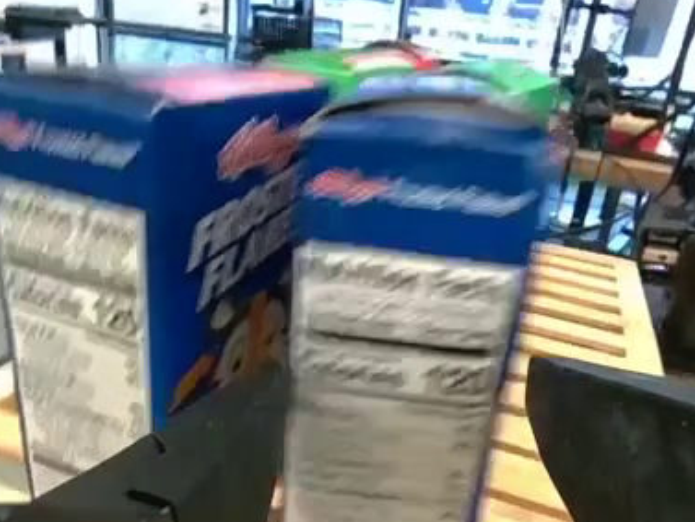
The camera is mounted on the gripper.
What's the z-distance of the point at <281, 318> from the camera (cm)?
15.1 centimeters
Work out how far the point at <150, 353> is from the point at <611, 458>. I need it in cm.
7.8 centimeters
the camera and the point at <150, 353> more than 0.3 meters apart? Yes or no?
no
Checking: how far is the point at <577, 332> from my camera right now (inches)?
12.8 inches
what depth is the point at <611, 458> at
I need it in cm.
7.6 centimeters
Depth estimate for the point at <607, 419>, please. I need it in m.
0.077 meters
